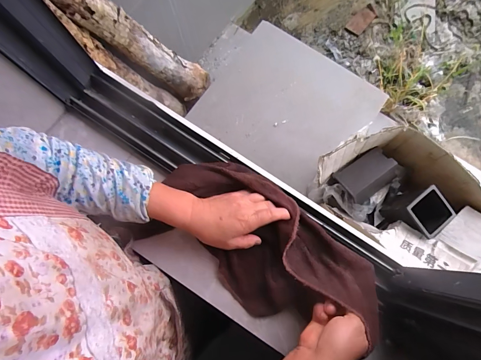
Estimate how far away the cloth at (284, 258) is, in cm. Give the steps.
Edges: (172, 172), (377, 342)
True span ≈ 41.2 cm
Span in pixels = √((377 - 172)² + (342 - 172)²) = 266 px
Focal length ≈ 290 px
Distance from the camera = focal length · true span / span in pixels = 290 · 41.2 / 266 = 44.9 cm
